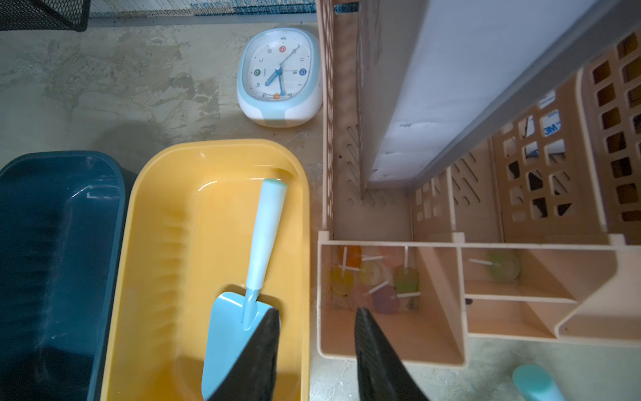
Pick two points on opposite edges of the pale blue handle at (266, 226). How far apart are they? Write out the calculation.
True span ≈ 10.4 cm
Opposite edges: (255, 289), (275, 179)
Apparent span = √((275 - 255)² + (289 - 179)²) = 112 px
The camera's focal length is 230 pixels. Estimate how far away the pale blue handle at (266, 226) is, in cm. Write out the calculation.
Distance = focal length × true span / apparent span = 230 × 10.4 / 112 = 21.4 cm
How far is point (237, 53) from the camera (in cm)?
29.7
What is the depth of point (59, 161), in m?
0.226
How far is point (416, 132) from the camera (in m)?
0.112
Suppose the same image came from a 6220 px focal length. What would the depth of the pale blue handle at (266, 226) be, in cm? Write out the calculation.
Distance = focal length × true span / apparent span = 6220 × 10.4 / 112 = 577.6 cm
